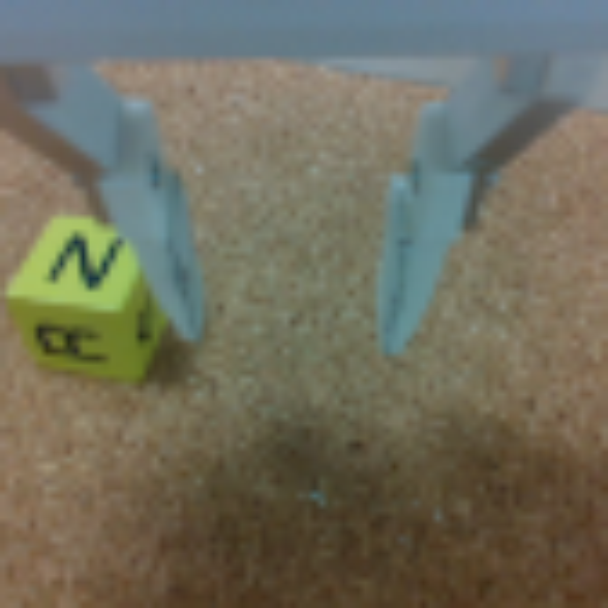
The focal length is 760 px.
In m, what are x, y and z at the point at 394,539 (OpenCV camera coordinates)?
(0.022, 0.061, 0.200)

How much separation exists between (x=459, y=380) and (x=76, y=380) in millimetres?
118

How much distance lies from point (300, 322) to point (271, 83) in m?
0.142

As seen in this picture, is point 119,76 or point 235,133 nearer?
point 235,133

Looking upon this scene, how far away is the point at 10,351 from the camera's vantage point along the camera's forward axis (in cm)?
24.3

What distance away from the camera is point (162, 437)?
8.70 inches

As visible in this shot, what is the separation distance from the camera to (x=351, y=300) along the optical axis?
0.843 feet

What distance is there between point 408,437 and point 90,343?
97mm

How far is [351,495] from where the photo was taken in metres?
0.208

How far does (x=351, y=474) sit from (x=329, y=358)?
0.041 meters

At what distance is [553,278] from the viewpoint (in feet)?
0.865

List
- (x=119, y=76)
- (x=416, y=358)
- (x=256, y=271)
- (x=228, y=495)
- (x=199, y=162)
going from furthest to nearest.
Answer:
1. (x=119, y=76)
2. (x=199, y=162)
3. (x=256, y=271)
4. (x=416, y=358)
5. (x=228, y=495)

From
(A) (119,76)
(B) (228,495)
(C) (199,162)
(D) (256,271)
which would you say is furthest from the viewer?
(A) (119,76)

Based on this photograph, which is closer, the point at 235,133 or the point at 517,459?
the point at 517,459

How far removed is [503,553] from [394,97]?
0.687ft

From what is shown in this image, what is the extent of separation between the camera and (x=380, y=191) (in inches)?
11.61

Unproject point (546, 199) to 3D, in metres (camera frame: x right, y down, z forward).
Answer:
(0.090, -0.041, 0.292)

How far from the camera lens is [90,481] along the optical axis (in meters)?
0.212

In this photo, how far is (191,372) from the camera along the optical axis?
0.776ft

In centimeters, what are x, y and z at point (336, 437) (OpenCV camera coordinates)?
(0.7, 3.9, 22.1)

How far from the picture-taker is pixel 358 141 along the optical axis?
0.316m

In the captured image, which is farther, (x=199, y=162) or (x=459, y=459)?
(x=199, y=162)

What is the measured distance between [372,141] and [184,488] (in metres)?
0.170
